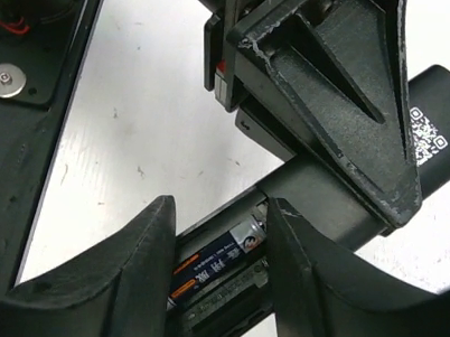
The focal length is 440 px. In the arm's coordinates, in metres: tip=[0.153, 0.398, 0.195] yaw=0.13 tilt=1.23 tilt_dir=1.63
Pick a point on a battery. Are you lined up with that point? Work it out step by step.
Battery: pixel (222, 263)
Where the gripper would land, going straight down: (218, 212)
Gap right in the picture ≈ 0.002 m
Gap up in the picture ≈ -0.017 m
Picture right, in the arm's axes = (cos(yaw), sin(yaw)) = (cos(0.13), sin(0.13)) = (0.992, 0.130)
Picture up, in the arm's axes = (-sin(yaw), cos(yaw)) = (-0.130, 0.992)
Move = gap right × picture right + gap up × picture up = 0.002 × (0.992, 0.130) + (-0.017) × (-0.130, 0.992) = (0.004, -0.017) m
New position = tip + move = (0.153, 0.398) + (0.004, -0.017) = (0.157, 0.381) m
Length of the move = √(0.004² + (-0.017)²) = 0.017 m
Lined up (within 0.02 m)? 0.017 < 0.02, so yes
